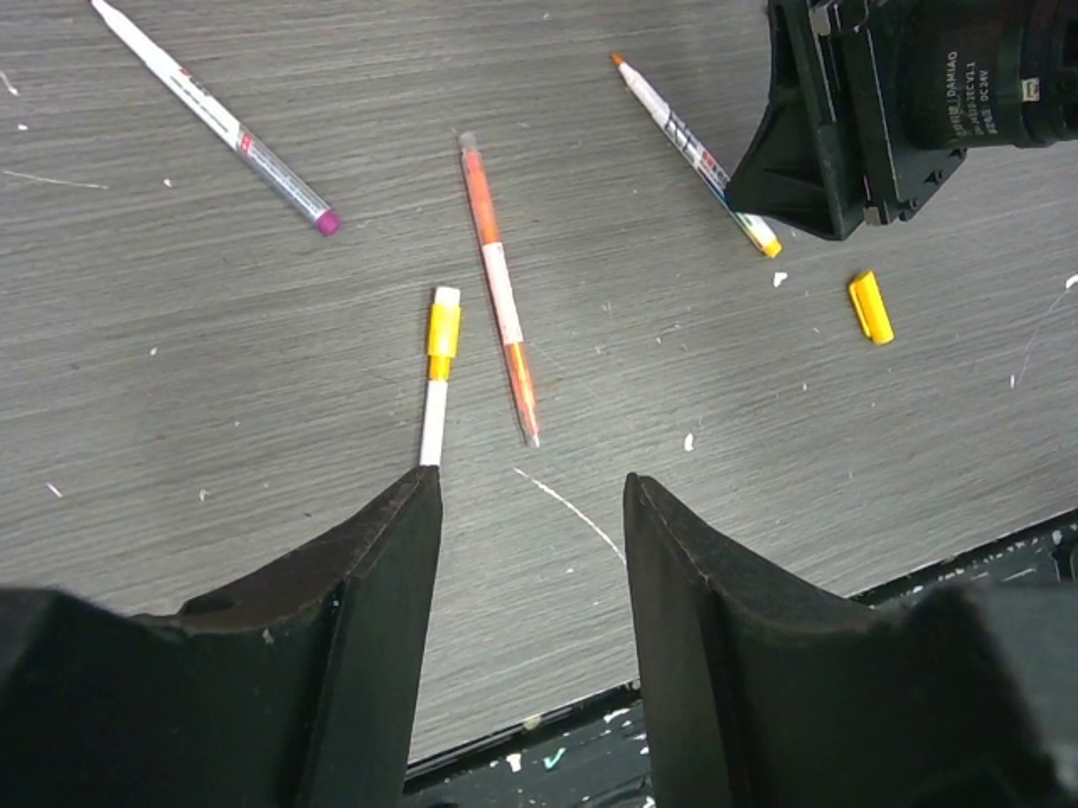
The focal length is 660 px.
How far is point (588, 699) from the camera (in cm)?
34.3
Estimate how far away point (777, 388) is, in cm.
37.0
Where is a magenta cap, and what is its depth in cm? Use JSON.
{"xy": [327, 223], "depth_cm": 29.3}
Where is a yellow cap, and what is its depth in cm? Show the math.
Position in the image: (866, 295)
Endpoints: (859, 277), (882, 344)
Span in the image = √((882 − 859)² + (344 − 277)²) = 71 px
Actual span ≈ 4.1 cm
Depth = focal length × actual span ÷ span in the image = 660 × 4.1 ÷ 71 = 38.1 cm
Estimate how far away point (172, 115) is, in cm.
28.1
